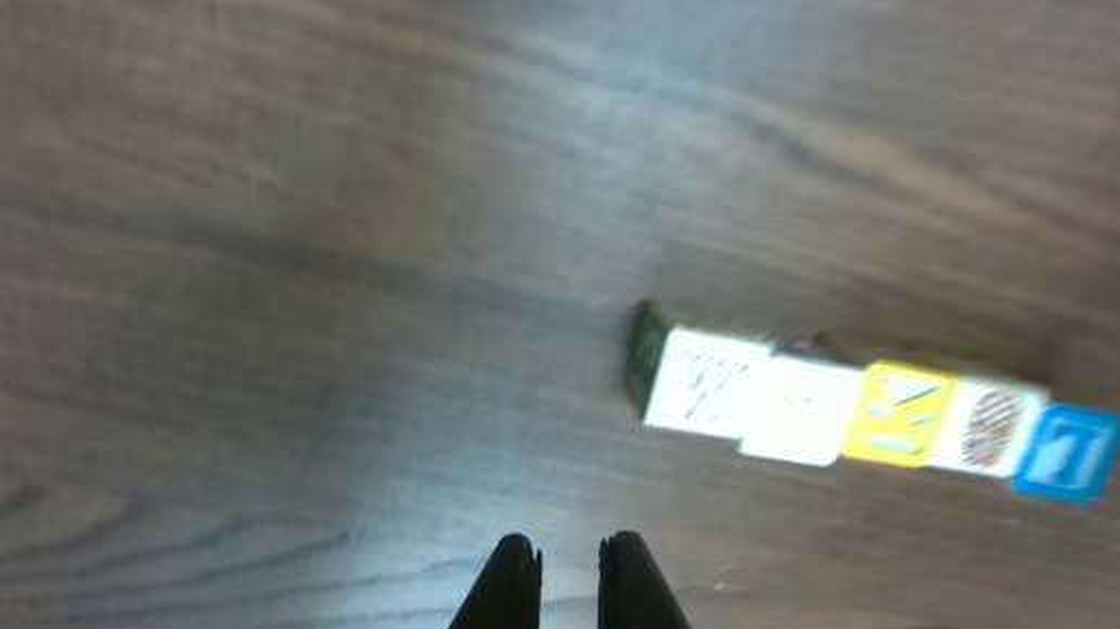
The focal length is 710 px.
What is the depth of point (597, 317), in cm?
22.1
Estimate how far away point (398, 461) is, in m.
0.226
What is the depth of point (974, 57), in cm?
21.3
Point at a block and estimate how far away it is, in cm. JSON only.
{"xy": [1077, 440], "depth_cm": 21.7}
